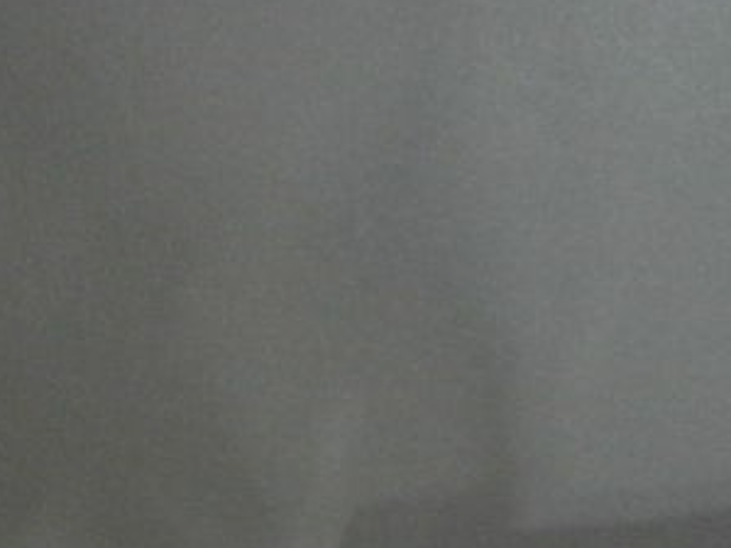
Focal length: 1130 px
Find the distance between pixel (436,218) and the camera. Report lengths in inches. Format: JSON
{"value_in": 7.4}
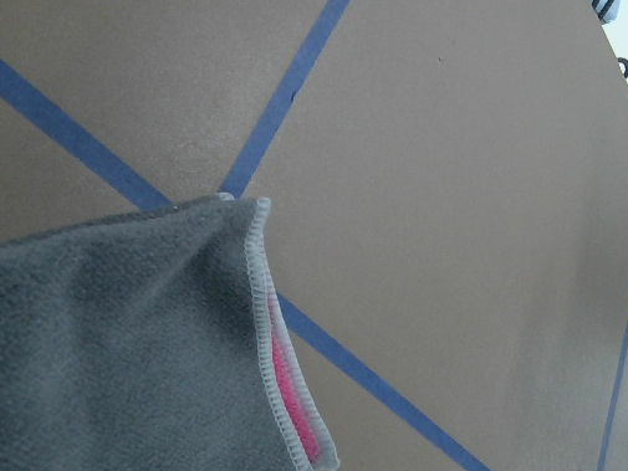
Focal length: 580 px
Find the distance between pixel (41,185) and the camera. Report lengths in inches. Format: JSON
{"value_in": 6.8}
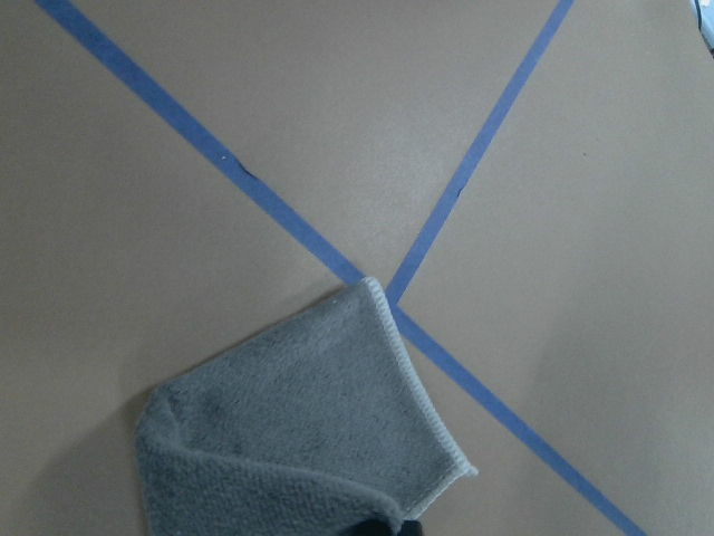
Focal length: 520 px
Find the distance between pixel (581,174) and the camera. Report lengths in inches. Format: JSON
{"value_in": 14.1}
